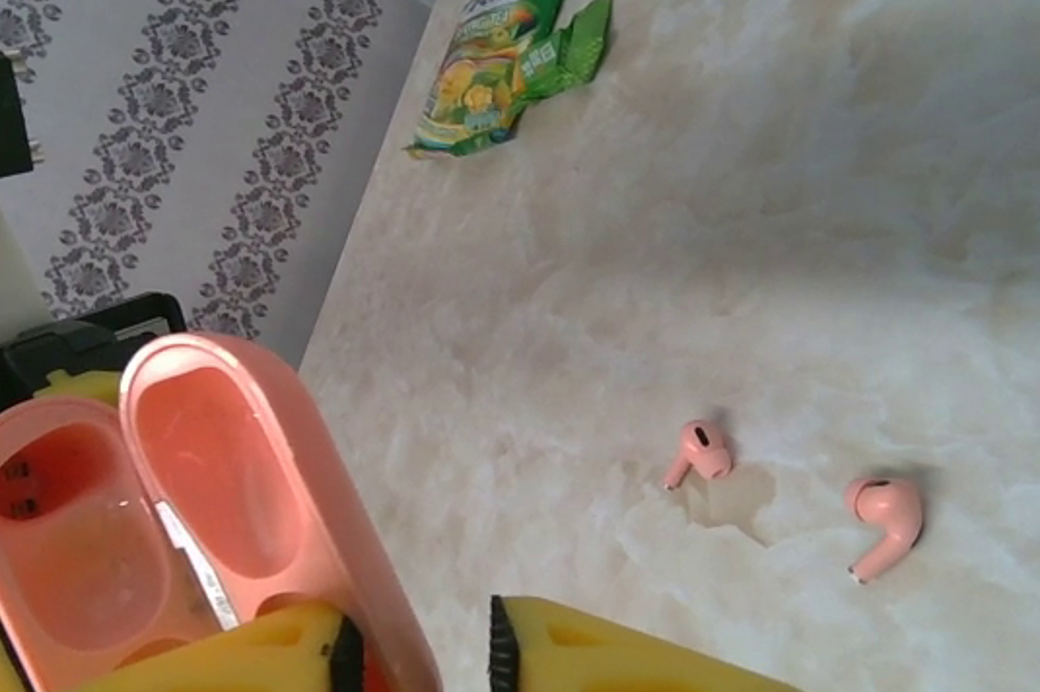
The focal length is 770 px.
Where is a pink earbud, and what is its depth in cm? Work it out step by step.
Pixel: (887, 502)
Opposite edges: (883, 481), (888, 569)
Size in pixels = sqrt((888 - 883)**2 + (569 - 481)**2) = 88 px
Real size ~ 2.6 cm
Distance = focal length * real size / size in pixels = 770 * 2.6 / 88 = 22.8 cm
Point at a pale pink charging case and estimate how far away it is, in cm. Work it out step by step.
Pixel: (222, 438)
Opposite edges: (38, 689), (373, 529)
Size in pixels = sqrt((373 - 38)**2 + (689 - 529)**2) = 371 px
Real size ~ 4.2 cm
Distance = focal length * real size / size in pixels = 770 * 4.2 / 371 = 8.7 cm
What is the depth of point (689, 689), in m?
0.067
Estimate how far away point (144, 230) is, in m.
0.719
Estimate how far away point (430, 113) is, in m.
0.594
